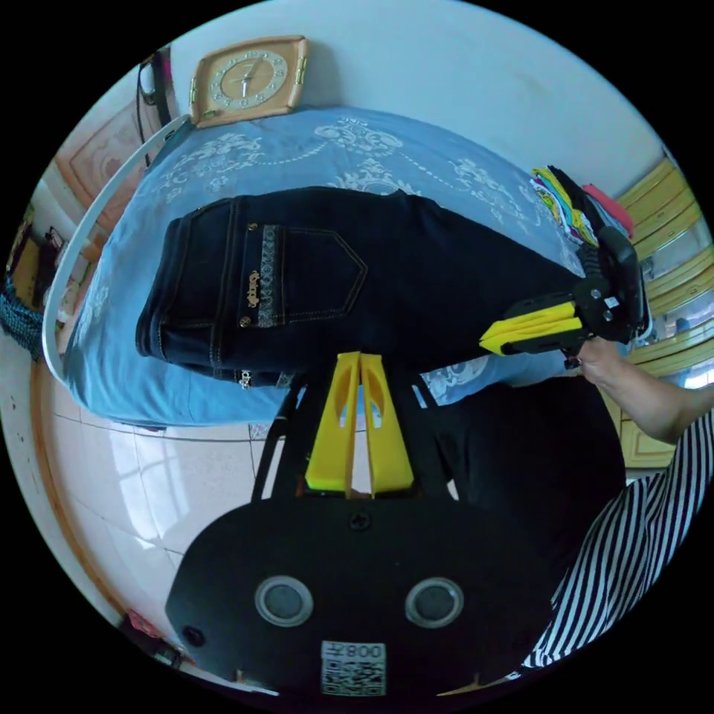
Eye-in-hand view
(1) Of the spot at pixel (449, 368) and the spot at pixel (506, 277), which one is farther from the camera?
Solution: The more distant is the spot at pixel (506, 277).
(2) is the camera less than 0.2 metres away from the spot at pixel (286, 365)
Solution: No.
(3) Find the depth of the spot at pixel (255, 335).
Solution: The spot at pixel (255, 335) sits about 0.294 metres away.
(4) How far is it from the spot at pixel (449, 368) over to the spot at pixel (286, 365)?
Solution: Close to 0.300 metres.
(5) What distance is the spot at pixel (385, 270) from the camera at?
Solution: The spot at pixel (385, 270) sits about 0.382 metres away.
(6) how far away is the spot at pixel (496, 267) from the camera in this shot
Solution: Around 0.464 metres.
(7) Give the depth of the spot at pixel (307, 274) relative to the camera.
Solution: The spot at pixel (307, 274) sits about 0.337 metres away.
